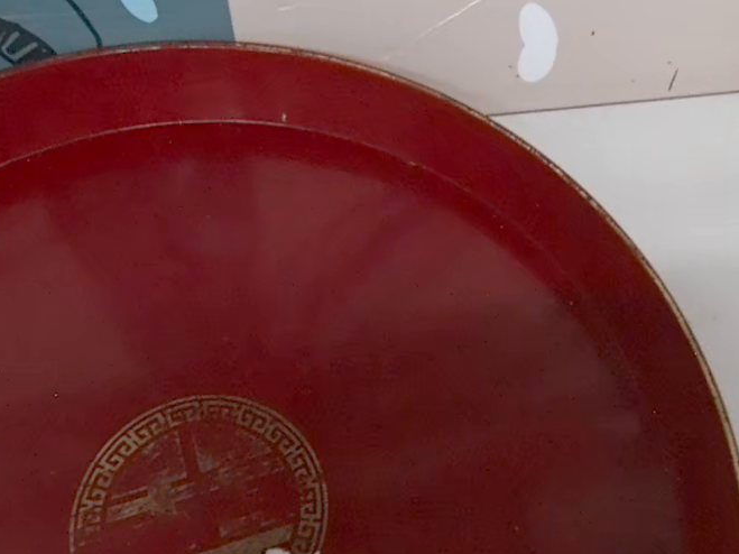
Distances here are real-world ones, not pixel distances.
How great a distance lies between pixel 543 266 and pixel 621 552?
0.10m

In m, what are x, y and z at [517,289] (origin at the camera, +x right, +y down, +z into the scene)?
(0.051, 0.005, 0.258)

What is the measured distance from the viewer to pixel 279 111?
29.1 cm

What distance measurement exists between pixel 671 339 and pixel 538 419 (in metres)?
0.05

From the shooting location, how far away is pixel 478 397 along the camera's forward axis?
23.5 centimetres

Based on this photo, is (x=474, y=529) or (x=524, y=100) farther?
(x=524, y=100)

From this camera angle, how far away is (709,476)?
0.662 ft

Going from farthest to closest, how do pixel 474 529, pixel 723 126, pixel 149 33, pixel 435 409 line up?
1. pixel 723 126
2. pixel 149 33
3. pixel 435 409
4. pixel 474 529

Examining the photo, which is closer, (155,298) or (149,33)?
(155,298)

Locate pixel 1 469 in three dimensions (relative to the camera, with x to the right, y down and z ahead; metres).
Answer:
(-0.103, 0.053, 0.223)

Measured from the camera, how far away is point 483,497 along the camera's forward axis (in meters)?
0.22

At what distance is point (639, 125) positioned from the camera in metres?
0.31

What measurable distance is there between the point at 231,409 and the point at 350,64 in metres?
0.12

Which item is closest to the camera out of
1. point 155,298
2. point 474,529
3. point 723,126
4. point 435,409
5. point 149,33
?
point 474,529

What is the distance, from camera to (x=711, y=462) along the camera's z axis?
0.666 feet

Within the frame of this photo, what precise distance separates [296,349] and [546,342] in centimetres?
8.1

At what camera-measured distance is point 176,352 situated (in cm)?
24.4

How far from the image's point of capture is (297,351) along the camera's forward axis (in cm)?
24.4

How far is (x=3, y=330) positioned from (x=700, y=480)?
21.5cm

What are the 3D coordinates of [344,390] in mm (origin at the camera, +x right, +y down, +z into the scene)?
(-7, 34, 237)

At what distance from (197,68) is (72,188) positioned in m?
0.06

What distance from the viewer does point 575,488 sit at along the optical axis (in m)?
0.22

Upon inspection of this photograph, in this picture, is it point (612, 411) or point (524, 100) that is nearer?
point (612, 411)
